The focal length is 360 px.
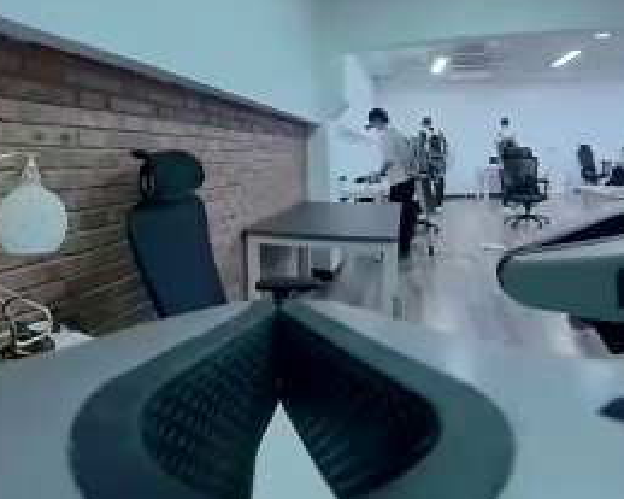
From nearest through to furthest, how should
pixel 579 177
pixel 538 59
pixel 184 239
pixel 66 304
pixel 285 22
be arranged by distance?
pixel 66 304
pixel 184 239
pixel 285 22
pixel 538 59
pixel 579 177

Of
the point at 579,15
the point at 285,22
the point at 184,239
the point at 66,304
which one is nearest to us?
the point at 66,304

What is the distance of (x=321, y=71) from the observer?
284.1cm

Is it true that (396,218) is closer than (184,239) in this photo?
No

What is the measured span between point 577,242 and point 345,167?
3.768m

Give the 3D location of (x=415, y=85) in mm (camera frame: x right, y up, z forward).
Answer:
(1610, 2369, 4995)

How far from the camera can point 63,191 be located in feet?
2.759

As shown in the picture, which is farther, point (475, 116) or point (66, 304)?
point (475, 116)

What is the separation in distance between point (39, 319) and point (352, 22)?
3.067m

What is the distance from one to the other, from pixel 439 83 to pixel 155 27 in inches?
197.47

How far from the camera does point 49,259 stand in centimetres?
83.2

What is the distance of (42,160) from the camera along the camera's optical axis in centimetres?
75.9

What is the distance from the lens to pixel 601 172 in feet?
16.212

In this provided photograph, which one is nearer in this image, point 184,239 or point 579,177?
point 184,239

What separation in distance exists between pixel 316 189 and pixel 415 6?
6.001ft

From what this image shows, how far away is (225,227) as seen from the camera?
175.4cm

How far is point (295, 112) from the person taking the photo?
225.8 centimetres

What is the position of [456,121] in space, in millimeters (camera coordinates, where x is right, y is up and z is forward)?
(2209, 1804, 5076)

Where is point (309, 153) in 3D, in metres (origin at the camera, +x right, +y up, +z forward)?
(-0.014, 0.815, 3.054)

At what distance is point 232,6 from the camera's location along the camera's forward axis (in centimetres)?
132.2

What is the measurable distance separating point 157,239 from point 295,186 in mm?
1862

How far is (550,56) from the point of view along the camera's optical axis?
4283 mm

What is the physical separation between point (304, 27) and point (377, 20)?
77.4 centimetres
